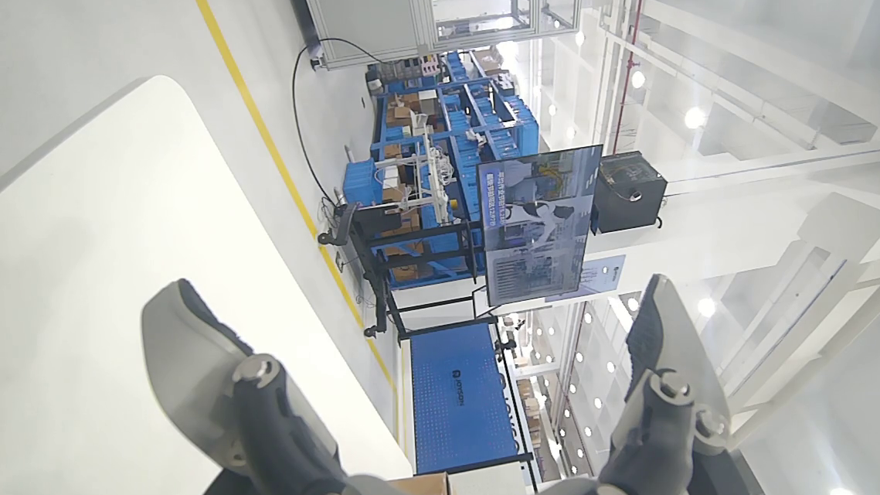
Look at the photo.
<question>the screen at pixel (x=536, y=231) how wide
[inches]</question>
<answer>Looks like 33.8 in.</answer>
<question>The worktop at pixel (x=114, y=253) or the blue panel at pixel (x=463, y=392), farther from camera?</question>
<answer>The blue panel, by depth.</answer>
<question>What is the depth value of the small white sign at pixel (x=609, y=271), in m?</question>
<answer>Estimated at 3.956 m.</answer>
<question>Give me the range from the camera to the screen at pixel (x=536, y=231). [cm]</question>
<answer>I'd estimate 285.2 cm.</answer>
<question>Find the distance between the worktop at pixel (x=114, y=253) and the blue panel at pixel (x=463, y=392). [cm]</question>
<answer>Looks like 376.1 cm.</answer>
